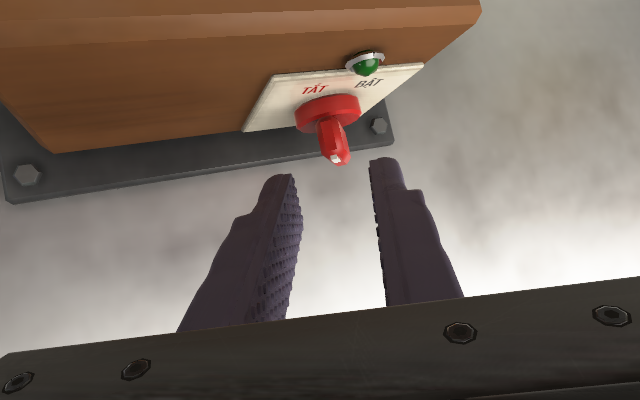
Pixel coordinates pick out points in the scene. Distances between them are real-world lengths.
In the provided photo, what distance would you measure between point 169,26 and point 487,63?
0.273 meters

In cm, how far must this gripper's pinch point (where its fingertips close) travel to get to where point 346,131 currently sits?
10.9

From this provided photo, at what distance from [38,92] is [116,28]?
0.045m

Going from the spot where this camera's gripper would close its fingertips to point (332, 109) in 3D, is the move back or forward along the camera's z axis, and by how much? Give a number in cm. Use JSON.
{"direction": "forward", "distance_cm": 2.9}

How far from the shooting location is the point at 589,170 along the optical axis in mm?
362

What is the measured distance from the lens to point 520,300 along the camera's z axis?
70mm

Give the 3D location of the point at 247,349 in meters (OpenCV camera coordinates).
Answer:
(-0.011, 0.023, 0.072)

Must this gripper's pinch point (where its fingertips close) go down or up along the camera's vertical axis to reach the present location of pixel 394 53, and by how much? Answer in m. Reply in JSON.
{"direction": "up", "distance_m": 0.060}

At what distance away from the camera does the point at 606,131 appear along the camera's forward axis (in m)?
0.375

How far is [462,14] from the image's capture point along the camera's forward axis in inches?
6.93

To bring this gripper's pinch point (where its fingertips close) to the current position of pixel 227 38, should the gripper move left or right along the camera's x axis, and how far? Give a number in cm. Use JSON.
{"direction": "left", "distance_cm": 3.6}

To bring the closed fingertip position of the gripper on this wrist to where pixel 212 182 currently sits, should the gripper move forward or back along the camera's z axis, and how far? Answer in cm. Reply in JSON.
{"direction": "forward", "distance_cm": 7.6}

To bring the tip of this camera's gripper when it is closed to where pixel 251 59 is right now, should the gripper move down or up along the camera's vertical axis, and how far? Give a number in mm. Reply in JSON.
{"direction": "up", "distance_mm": 49}

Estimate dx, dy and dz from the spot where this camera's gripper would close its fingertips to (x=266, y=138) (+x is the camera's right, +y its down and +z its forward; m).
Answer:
(-0.038, -0.034, 0.082)

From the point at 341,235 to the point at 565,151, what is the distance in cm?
20.2

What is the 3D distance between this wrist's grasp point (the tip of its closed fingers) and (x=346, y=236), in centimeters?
10.2

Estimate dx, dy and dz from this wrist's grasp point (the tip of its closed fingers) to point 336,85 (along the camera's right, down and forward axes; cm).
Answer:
(0.1, -4.9, 2.2)

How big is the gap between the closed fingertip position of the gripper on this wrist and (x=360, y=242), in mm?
107

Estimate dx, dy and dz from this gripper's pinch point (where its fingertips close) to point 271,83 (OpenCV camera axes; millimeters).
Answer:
(-26, -45, 3)

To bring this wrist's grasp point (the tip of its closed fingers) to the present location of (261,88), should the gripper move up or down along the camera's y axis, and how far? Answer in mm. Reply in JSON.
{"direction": "up", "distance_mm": 46}
